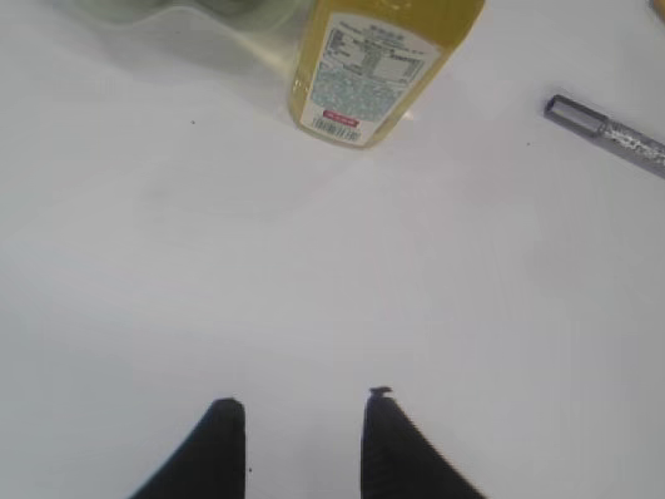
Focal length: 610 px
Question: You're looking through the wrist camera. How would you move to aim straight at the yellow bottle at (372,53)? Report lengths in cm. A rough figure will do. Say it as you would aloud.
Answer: right by three centimetres and up by seven centimetres

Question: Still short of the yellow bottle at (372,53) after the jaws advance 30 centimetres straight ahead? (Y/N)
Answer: N

